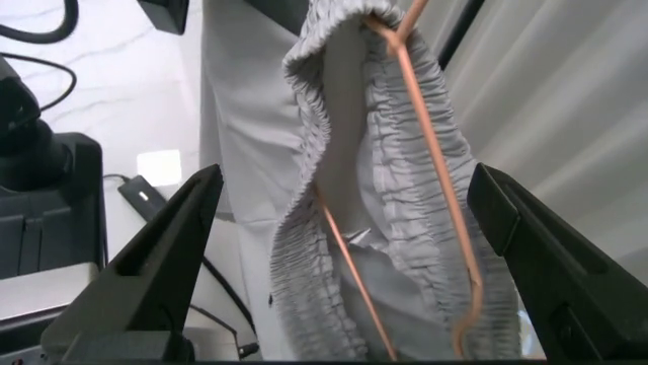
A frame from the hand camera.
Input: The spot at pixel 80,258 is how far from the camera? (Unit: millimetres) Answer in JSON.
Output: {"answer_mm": 400}
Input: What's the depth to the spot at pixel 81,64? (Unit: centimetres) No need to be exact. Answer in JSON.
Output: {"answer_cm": 144}
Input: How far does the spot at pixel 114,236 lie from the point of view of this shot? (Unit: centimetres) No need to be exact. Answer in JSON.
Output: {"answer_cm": 110}
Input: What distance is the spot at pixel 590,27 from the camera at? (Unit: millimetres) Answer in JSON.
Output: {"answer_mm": 851}
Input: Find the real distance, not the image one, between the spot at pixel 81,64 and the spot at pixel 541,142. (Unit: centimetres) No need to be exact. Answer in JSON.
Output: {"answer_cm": 185}
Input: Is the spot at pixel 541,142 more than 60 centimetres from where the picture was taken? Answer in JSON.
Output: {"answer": true}
